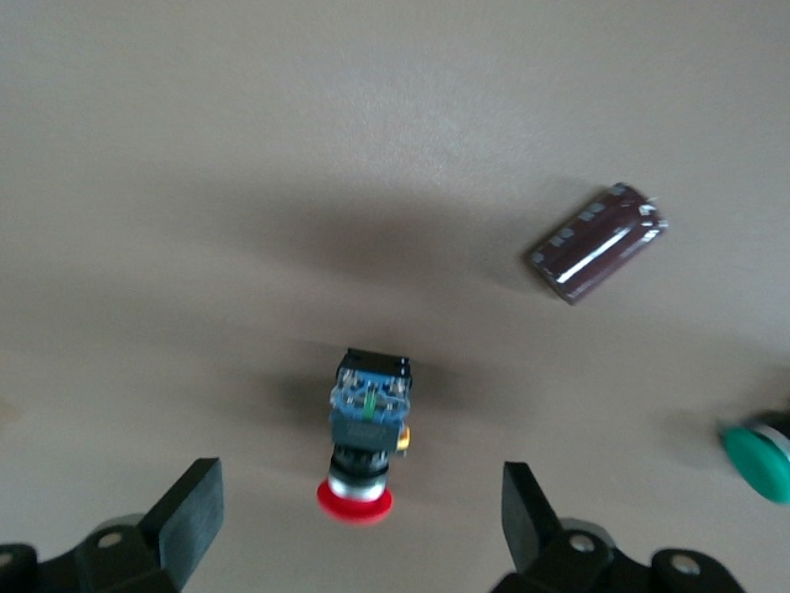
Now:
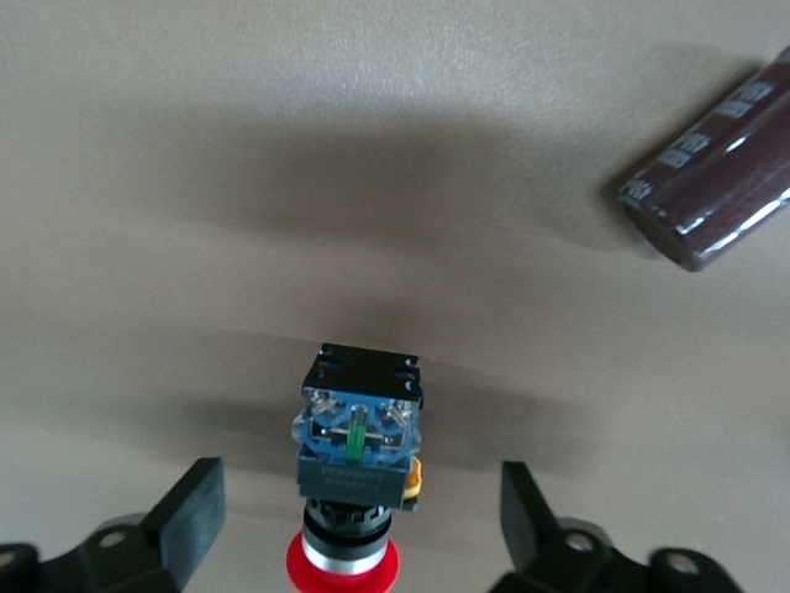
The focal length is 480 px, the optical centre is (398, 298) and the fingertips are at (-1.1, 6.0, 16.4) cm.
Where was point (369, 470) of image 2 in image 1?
[376, 426]
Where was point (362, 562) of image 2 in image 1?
[370, 490]
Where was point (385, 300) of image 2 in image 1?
[388, 319]
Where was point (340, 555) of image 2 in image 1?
[355, 484]
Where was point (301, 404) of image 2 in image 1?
[336, 380]
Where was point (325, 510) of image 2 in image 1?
[346, 454]
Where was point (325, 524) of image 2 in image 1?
[346, 464]
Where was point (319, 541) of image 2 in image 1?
[342, 474]
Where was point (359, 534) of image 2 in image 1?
[368, 470]
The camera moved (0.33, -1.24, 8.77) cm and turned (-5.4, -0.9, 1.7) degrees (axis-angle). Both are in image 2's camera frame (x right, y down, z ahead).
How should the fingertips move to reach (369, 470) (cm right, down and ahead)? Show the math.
In image 1: (376, 426)
Lens distortion: small
With the camera's turn undone = (376, 426) rotated by (5.4, 0.9, -1.7) degrees = (387, 379)
Disparity in y = 379 - 470 = -91 px
Pixels from centre = 379 - 298 = 81 px
Depth = (focal length * move down - pixels from centre * move ahead) / disparity = (480 * (-1.24) - 81 * 8.77) / (-91) = (-595.2 - 710.37) / (-91) = -1305.57 / (-91) = 14.3 cm
Right of the camera = (x - centre x) * depth / focal length = (369 - 398) * 14.3 / 480 = -0.9 cm
Down from the camera = (y - centre y) * depth / focal length = (470 - 298) * 14.3 / 480 = 5.1 cm
Offset = (right, down, depth) - fingertips = (-0.9, 5.1, 14.3) - (-1.1, 6.0, 16.4) = (0.2, -0.9, -2.1) cm
Would the fingertips close on that exact spot? maybe
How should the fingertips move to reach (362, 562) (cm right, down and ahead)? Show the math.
In image 1: (370, 490)
Lens distortion: small
With the camera's turn undone = (370, 490) rotated by (5.4, 0.9, -1.7) degrees = (383, 440)
Disparity in y = 440 - 562 = -122 px
Pixels from centre = 440 - 298 = 142 px
Depth = (focal length * move down - pixels from centre * move ahead) / disparity = (480 * (-1.24) - 142 * 8.77) / (-122) = (-595.2 - 1245.34) / (-122) = -1840.54 / (-122) = 15.1 cm
Right of the camera = (x - centre x) * depth / focal length = (362 - 398) * 15.1 / 480 = -1.1 cm
Down from the camera = (y - centre y) * depth / focal length = (562 - 298) * 15.1 / 480 = 8.3 cm
Offset = (right, down, depth) - fingertips = (-1.1, 8.3, 15.1) - (-1.1, 6.0, 16.4) = (0.0, 2.3, -1.3) cm
Would the fingertips close on that exact spot? no
